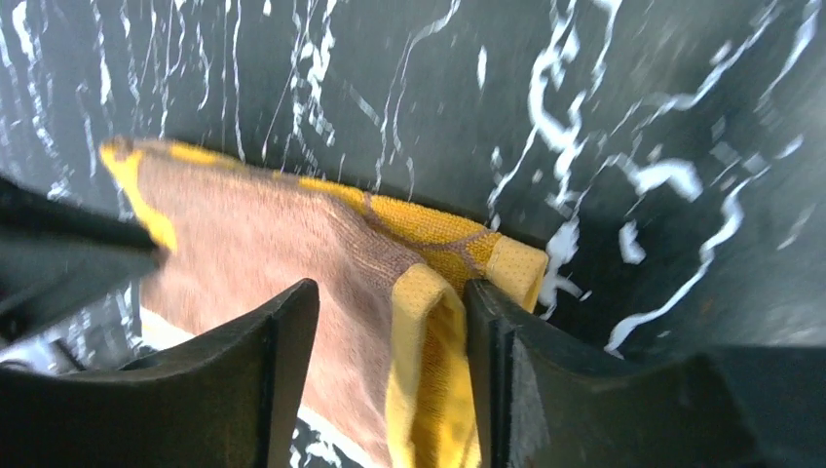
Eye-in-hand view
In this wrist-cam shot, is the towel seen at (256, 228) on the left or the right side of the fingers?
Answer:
Left, as far as I can tell.
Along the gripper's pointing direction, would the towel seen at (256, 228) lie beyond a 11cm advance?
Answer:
no
